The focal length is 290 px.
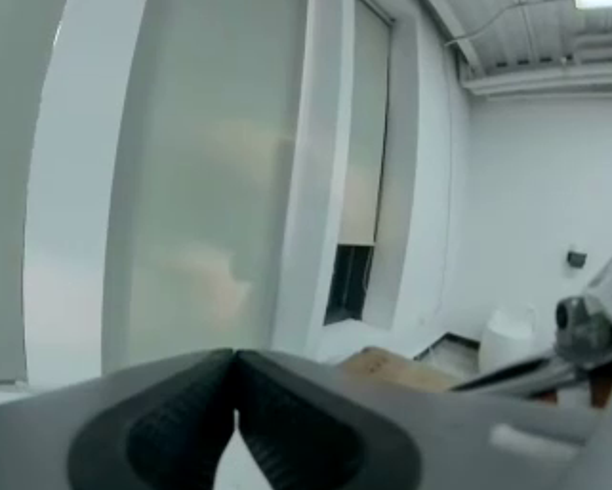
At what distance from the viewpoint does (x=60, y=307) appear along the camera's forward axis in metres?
0.561

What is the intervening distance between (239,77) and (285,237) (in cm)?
74.9

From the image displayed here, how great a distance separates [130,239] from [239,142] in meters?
0.573

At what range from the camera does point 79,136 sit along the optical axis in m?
0.522

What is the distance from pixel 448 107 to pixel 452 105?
0.148 metres

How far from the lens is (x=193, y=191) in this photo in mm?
971

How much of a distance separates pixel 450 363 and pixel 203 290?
8.491 feet

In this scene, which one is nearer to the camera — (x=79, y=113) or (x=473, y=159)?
(x=79, y=113)

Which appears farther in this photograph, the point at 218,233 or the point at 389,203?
the point at 389,203

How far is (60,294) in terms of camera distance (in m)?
0.557

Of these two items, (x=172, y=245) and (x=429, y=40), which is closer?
(x=172, y=245)

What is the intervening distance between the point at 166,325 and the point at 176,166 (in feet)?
1.971

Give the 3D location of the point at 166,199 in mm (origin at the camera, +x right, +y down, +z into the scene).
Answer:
(-475, -154, 899)

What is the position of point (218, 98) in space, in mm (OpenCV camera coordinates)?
(-315, -563, 969)

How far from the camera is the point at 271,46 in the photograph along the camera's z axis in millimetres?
1114

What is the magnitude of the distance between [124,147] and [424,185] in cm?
193.6

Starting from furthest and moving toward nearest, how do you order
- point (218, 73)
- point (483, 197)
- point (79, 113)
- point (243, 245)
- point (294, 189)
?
point (483, 197) → point (294, 189) → point (243, 245) → point (218, 73) → point (79, 113)

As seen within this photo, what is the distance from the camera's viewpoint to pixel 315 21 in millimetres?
1239

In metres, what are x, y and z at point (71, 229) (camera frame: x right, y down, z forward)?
(-0.570, -0.025, 0.554)

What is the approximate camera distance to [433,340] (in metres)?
2.875

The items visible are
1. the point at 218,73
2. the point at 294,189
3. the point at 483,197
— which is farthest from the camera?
the point at 483,197

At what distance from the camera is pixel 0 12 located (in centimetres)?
34.9

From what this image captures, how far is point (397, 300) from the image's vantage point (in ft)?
6.673
